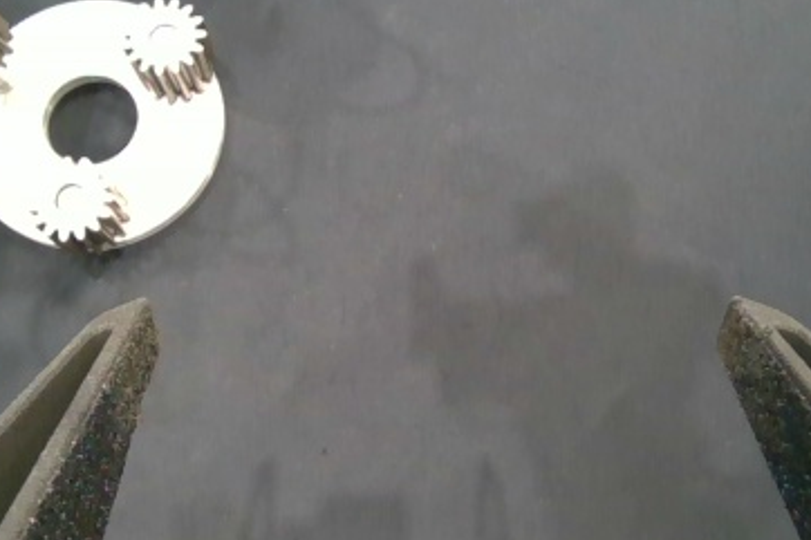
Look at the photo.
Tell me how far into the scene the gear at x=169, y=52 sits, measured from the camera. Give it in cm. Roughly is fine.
37 cm, roughly.
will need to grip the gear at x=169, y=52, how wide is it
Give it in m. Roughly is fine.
Somewhere near 0.04 m.
